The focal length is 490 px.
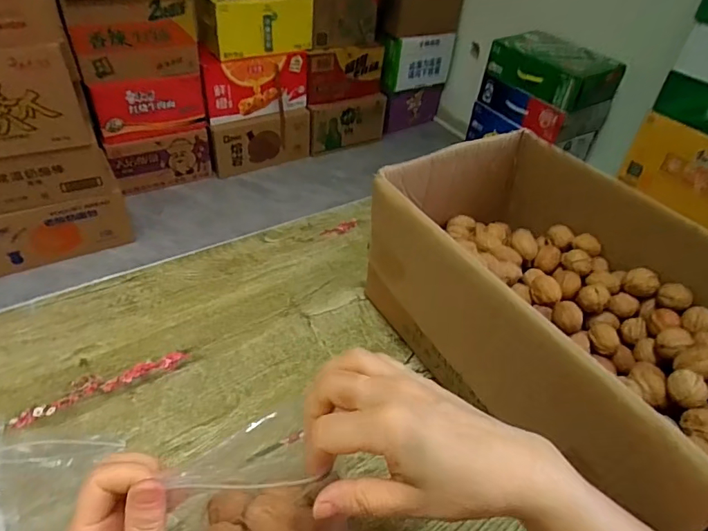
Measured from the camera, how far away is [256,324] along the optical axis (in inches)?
22.78

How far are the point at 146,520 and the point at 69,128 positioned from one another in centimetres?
133.9

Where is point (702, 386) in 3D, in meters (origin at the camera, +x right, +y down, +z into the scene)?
(0.295, 0.102, 0.410)

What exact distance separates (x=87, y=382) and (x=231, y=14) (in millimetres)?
1507

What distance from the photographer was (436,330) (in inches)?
18.60

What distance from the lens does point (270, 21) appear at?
1696 millimetres

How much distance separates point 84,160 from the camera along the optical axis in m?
1.38

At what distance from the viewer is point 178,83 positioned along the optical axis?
1670mm

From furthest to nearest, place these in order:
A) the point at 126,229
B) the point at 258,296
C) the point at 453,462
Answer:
1. the point at 126,229
2. the point at 258,296
3. the point at 453,462

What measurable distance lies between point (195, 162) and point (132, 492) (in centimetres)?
172.2

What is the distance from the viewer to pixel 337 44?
76.62 inches

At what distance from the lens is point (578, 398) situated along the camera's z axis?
0.35 metres

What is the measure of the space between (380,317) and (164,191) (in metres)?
1.46

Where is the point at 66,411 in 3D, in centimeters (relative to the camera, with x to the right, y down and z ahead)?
(-28.3, 14.3, 47.6)

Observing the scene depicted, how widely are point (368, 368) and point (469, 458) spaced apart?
7.7 cm

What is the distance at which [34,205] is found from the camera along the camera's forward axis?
1372 millimetres

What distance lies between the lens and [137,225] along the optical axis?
5.358 ft

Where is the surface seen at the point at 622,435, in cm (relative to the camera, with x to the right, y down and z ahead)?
(18.3, 11.6, 33.0)

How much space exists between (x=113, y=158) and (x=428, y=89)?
138.4 cm

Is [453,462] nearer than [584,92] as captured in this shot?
Yes

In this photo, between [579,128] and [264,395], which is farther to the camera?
[579,128]

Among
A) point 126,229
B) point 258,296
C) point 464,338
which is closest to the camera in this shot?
point 464,338
